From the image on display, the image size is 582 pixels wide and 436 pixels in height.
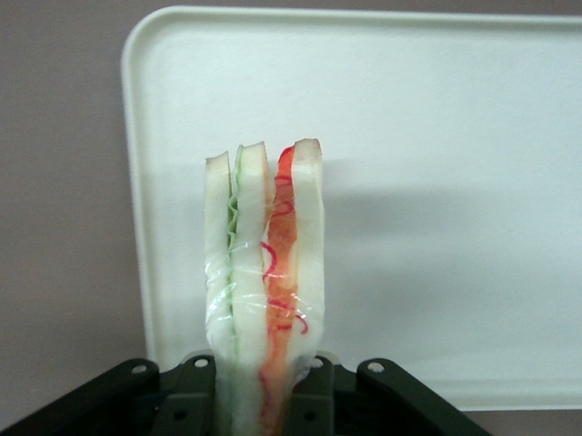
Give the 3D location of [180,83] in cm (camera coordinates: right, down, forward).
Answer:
(-6.7, -8.3, 20.8)

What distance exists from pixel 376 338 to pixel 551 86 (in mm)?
198

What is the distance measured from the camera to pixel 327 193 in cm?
22.7

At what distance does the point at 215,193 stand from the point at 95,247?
0.540 ft

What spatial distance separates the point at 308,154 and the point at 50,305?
0.229 meters

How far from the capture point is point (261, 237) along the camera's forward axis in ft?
0.335

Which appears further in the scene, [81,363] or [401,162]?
[81,363]

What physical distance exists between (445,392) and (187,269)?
0.212 m

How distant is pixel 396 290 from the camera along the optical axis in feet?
0.804

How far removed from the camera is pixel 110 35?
20.4 cm

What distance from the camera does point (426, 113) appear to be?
21.8 cm

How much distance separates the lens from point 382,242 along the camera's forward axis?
236 mm

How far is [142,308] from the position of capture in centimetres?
24.4

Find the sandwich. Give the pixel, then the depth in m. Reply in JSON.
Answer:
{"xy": [263, 272], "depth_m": 0.100}

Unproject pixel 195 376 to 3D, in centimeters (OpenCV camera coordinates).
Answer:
(-3.1, 4.8, 11.1)

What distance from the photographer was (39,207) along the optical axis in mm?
225

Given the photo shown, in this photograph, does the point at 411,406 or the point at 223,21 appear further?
the point at 223,21

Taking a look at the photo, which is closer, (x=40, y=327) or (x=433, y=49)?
(x=433, y=49)

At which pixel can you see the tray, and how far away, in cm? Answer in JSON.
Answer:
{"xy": [436, 182], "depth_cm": 22.8}
